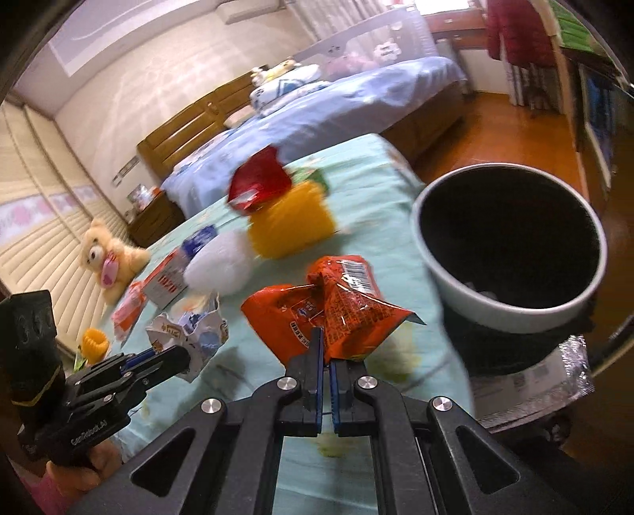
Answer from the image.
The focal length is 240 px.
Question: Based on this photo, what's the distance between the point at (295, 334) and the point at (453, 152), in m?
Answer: They're about 1.375 m apart.

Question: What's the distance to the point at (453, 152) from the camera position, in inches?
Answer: Somewhere near 42.2 in.

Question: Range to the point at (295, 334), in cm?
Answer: I'd estimate 12.2 cm.

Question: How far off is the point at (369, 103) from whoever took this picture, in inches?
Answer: Roughly 28.4 in.

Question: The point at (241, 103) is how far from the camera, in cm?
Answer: That's 205.5 cm.

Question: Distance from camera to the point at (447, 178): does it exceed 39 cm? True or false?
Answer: False

